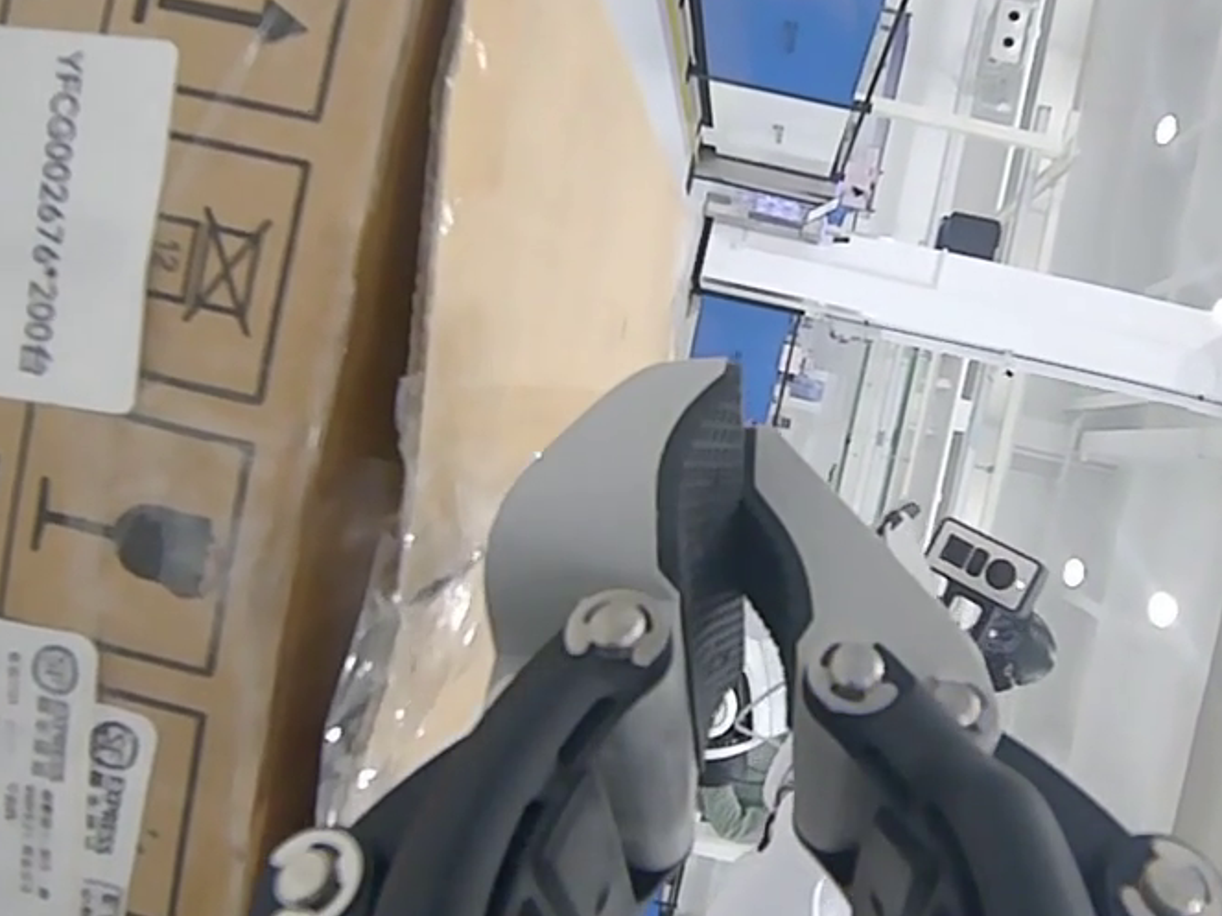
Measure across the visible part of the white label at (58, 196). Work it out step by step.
Actual size ≈ 4.8 cm
Opposite edges: (34, 401), (78, 33)
Size in pixels = sqrt((78 - 34)^2 + (401 - 33)^2) = 371 px
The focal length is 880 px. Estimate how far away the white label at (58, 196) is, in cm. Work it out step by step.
Depth = focal length * actual size / size in pixels = 880 * 4.8 / 371 = 11.4 cm
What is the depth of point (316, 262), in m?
0.112
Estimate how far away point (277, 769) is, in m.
0.121
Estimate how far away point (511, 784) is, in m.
0.075
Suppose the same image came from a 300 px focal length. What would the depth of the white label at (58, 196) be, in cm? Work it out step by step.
Depth = focal length * actual size / size in pixels = 300 * 4.8 / 371 = 3.9 cm
